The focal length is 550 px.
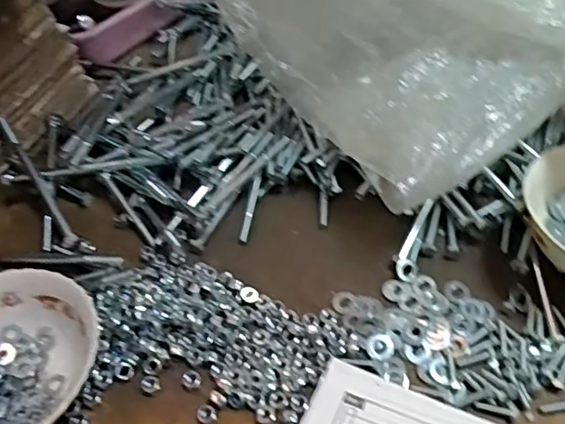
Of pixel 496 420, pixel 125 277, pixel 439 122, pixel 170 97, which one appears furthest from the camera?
pixel 170 97

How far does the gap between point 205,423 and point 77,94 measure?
42.4 centimetres

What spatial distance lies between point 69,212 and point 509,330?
419 millimetres

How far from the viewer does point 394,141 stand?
0.438 m

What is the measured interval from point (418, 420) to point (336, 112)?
0.268 meters

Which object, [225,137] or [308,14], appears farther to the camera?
[225,137]

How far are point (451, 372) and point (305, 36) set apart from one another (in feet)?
0.974

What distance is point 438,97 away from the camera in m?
0.440

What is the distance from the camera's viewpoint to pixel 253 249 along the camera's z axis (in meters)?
0.495

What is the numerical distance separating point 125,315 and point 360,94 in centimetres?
26.9

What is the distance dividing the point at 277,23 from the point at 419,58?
0.401 feet

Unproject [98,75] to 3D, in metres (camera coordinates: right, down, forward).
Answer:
(-0.225, -0.169, 0.712)

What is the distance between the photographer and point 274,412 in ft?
1.273

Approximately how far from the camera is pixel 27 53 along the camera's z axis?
0.587 m

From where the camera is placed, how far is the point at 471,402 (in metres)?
0.369

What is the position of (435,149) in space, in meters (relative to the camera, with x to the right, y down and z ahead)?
(0.115, -0.047, 0.403)

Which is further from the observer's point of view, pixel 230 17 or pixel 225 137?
pixel 225 137

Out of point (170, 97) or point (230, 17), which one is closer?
point (230, 17)

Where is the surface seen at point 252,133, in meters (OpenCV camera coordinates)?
(-0.029, -0.080, 0.566)

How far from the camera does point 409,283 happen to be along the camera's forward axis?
44.3 cm

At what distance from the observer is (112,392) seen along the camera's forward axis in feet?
1.397

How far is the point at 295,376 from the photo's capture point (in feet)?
1.317

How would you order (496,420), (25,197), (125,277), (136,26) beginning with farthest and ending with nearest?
(136,26)
(25,197)
(125,277)
(496,420)
